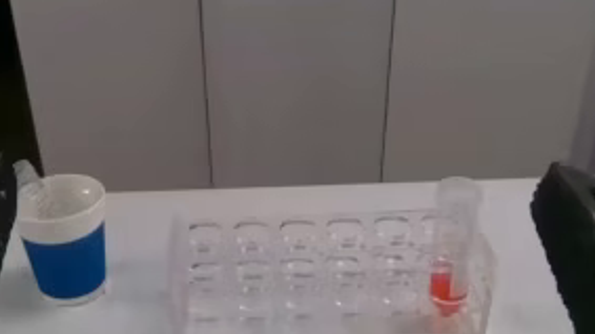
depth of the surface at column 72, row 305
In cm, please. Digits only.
55.4
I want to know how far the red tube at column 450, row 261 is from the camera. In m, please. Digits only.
0.511
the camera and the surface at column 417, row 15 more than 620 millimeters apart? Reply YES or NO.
YES.
